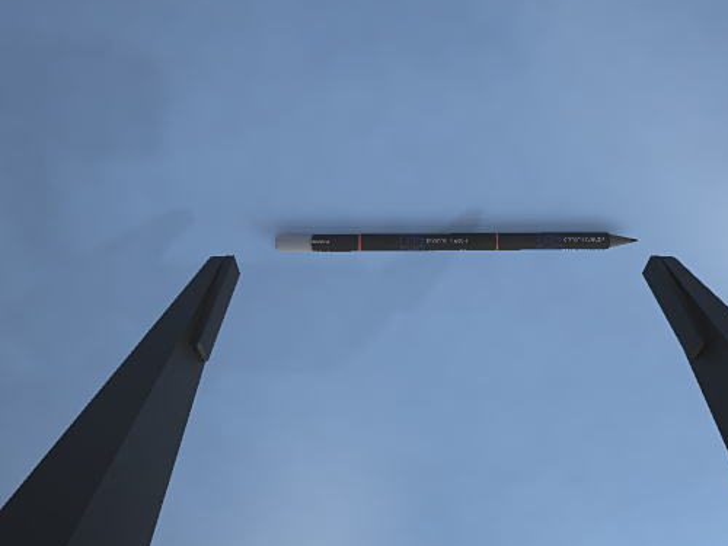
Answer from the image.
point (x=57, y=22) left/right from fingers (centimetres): left 11.2
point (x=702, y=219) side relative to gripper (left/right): right
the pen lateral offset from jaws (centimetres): right 0.9
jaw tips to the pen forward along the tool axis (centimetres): 5.7
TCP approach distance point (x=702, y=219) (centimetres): 6.4
